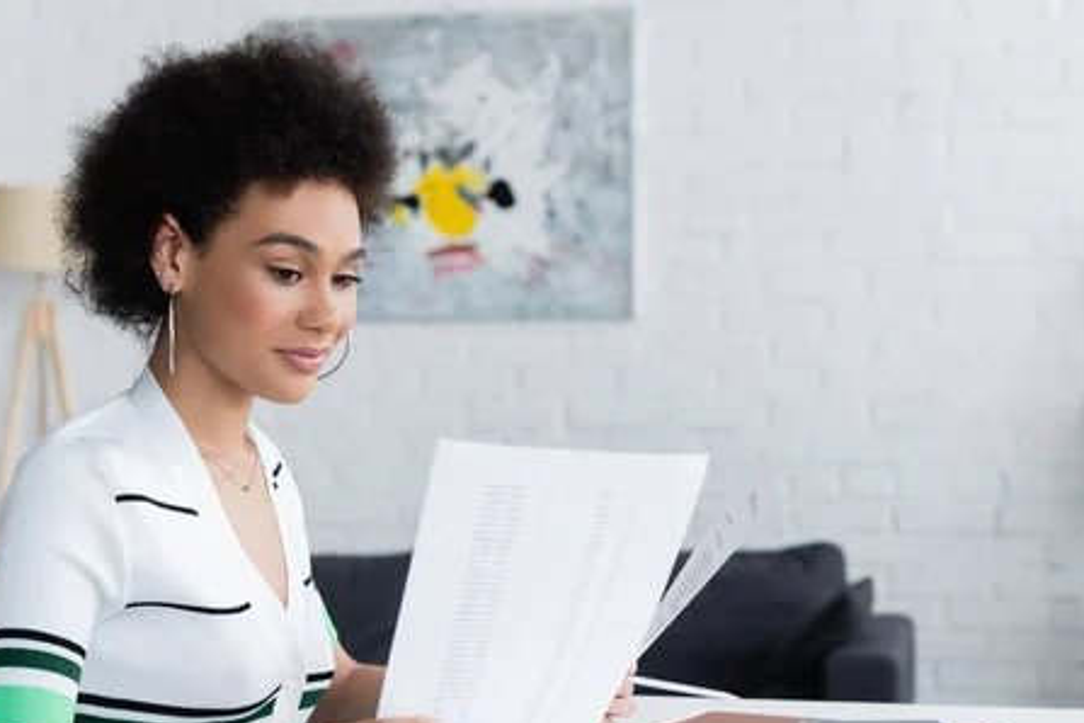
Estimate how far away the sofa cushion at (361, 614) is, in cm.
364.6
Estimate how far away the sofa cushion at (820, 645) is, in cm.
329.9
